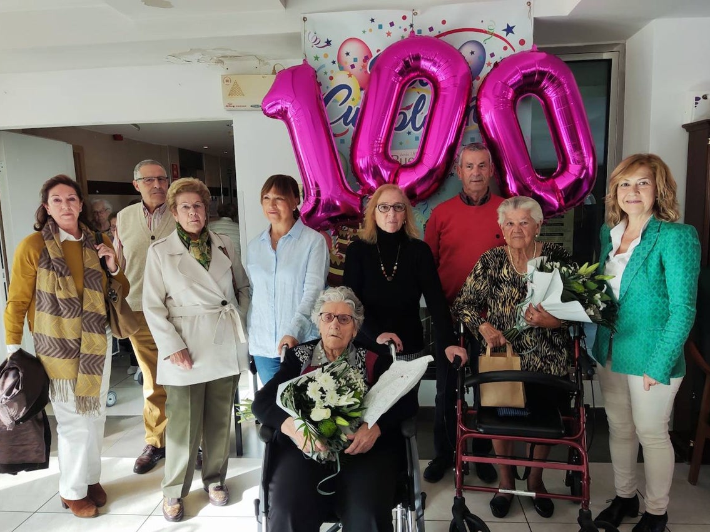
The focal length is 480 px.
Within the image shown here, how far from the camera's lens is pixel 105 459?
296 cm

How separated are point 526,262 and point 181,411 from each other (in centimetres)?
175

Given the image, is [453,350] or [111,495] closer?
[453,350]

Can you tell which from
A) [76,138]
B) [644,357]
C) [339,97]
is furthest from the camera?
[76,138]

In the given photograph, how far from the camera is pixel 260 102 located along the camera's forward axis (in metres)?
3.39

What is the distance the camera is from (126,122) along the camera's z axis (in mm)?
3648

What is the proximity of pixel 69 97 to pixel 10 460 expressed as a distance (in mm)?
2625

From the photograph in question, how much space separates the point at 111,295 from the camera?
2448mm

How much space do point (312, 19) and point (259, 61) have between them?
0.65 metres

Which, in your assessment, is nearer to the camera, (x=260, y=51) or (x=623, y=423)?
(x=623, y=423)

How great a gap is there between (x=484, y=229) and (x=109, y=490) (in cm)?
248

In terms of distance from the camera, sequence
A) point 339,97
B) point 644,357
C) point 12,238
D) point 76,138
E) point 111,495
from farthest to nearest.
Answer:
point 76,138
point 12,238
point 339,97
point 111,495
point 644,357

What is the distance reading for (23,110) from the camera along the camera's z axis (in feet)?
12.0

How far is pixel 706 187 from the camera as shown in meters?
2.71

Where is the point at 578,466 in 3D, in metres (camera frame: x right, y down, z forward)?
(0.89, 0.80, 1.92)

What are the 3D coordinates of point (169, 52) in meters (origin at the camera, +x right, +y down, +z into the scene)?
(-1.26, -1.46, 3.27)

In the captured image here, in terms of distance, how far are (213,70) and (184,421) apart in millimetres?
2488

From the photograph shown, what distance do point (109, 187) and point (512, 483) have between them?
21.1 feet

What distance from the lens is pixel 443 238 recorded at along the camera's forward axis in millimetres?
2632

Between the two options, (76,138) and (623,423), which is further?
(76,138)

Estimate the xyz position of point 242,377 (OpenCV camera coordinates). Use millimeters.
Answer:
(-1042, 1035, 4455)

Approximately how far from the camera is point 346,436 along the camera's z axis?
1.70 m

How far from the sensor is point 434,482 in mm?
2628
